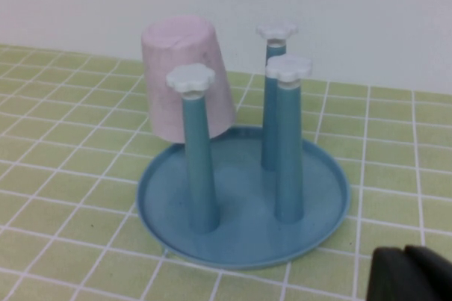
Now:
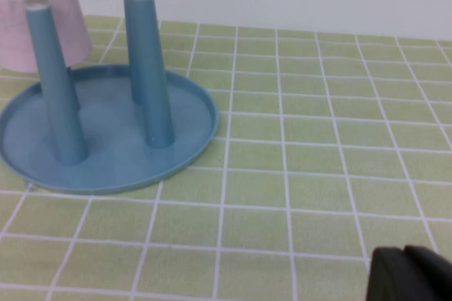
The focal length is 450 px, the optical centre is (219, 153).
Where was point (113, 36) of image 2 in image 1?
[243, 94]
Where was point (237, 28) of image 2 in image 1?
[369, 87]
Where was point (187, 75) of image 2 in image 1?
[316, 141]
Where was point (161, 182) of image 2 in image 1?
[289, 263]
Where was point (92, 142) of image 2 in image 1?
[222, 209]
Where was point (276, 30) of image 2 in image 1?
[413, 92]
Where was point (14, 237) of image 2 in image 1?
out of view
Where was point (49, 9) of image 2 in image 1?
[203, 97]
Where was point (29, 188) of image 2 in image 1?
[165, 254]
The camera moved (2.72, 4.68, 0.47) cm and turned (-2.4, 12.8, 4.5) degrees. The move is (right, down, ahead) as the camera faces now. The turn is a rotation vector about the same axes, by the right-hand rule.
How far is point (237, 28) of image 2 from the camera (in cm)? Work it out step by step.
In image 1: (369, 87)
Lens distortion: small
Corrected for the turn = (369, 87) rotated by (2.4, -12.8, -4.5) degrees = (258, 64)
Shift in y = 64 - 28 = 36 px
Pixels from centre = 64 - 153 = -89 px
Depth = (focal length * move down - pixels from centre * move ahead) / shift = (450 * 4.68 - (-89) * 0.47) / 36 = (2106 - (-41.83)) / 36 = 2147.83 / 36 = 59.7 cm
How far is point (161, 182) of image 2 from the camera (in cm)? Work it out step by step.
In image 1: (289, 263)
Lens distortion: small
Corrected for the turn = (289, 263) rotated by (2.4, -12.8, -4.5) degrees = (195, 240)
Shift in y = 240 - 182 = 58 px
Pixels from centre = 240 - 153 = 87 px
Depth = (focal length * move down - pixels from centre * move ahead) / shift = (450 * 4.68 - 87 * 0.47) / 58 = (2106 - 40.89) / 58 = 2065.11 / 58 = 35.6 cm
